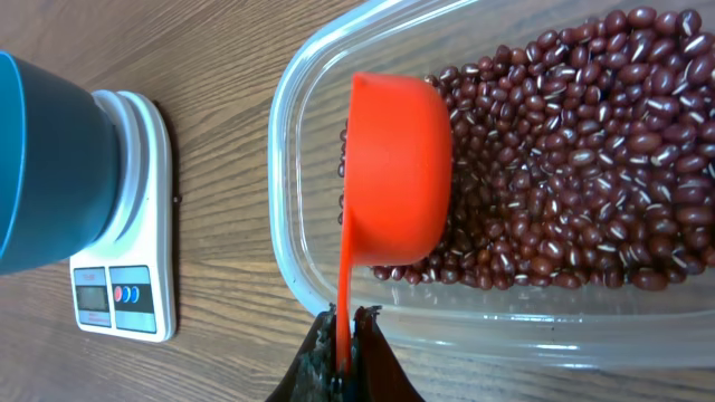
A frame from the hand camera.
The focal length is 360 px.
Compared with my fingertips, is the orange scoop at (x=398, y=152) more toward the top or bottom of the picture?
Top.

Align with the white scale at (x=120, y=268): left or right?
Left.

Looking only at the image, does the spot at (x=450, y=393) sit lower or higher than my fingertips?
Lower.

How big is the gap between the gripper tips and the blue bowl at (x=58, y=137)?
9.9 inches.

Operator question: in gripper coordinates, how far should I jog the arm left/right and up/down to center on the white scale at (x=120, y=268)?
Left by 8.0 inches, down by 4.4 inches.

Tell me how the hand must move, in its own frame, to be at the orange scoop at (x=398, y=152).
Right by 0.4 inches, up by 1.7 inches, forward by 0.7 inches.

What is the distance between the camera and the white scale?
12.2 inches.

